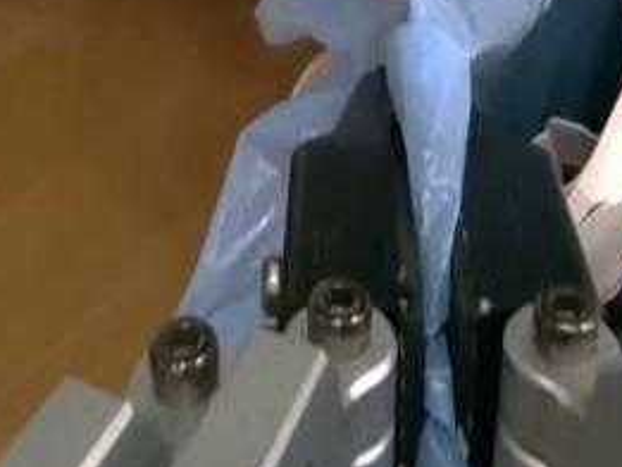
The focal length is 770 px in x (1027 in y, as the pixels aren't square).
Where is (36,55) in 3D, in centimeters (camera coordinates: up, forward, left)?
(17.0, 99.0, 34.9)

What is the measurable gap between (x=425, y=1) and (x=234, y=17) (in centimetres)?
101.4

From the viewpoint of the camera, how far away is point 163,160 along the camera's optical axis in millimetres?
1000

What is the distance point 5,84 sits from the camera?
3.174ft

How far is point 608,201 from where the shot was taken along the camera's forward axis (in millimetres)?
137

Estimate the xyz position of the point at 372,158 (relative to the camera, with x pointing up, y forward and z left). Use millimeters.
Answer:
(8, 111, -9)

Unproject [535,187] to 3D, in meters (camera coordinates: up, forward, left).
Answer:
(0.005, 0.107, -0.031)

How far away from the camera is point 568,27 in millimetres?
157

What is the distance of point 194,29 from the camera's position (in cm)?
107.0

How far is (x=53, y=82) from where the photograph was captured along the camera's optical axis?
987 millimetres

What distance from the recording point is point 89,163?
3.178 ft

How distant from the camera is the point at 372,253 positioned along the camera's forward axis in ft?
0.324

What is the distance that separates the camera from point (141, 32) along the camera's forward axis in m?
1.044
